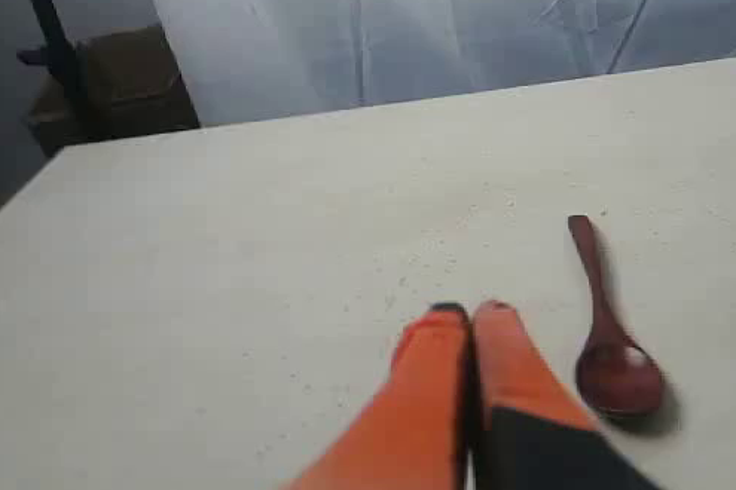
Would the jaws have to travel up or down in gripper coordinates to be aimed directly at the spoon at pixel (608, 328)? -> Down.
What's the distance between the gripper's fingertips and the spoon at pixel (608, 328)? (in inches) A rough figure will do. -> Roughly 11 in.
